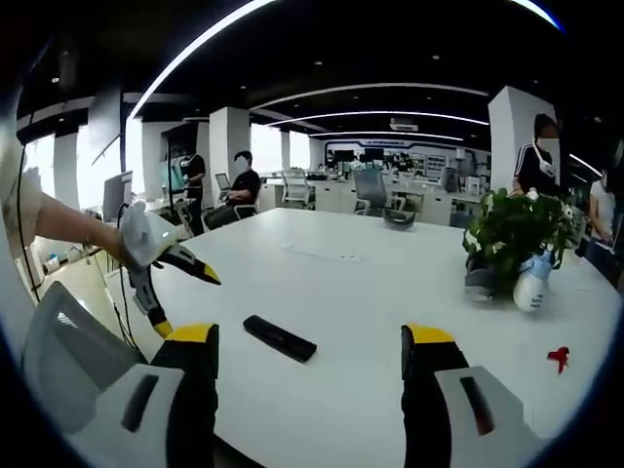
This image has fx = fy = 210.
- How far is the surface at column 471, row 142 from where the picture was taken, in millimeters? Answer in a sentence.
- The range from the camera to the surface at column 471, row 142 is 3861 millimeters.
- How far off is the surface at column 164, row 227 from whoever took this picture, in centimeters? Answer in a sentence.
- In this image, the depth of the surface at column 164, row 227 is roughly 22.2 centimeters.
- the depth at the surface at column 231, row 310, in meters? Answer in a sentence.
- The surface at column 231, row 310 has a depth from the camera of 0.413 meters.
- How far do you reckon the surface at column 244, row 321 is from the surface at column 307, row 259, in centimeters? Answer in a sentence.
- The straight-line distance between the surface at column 244, row 321 and the surface at column 307, row 259 is 32.5 centimeters.
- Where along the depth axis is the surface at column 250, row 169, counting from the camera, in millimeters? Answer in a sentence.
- The depth of the surface at column 250, row 169 is 2487 millimeters.
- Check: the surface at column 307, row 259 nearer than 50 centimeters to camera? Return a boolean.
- false
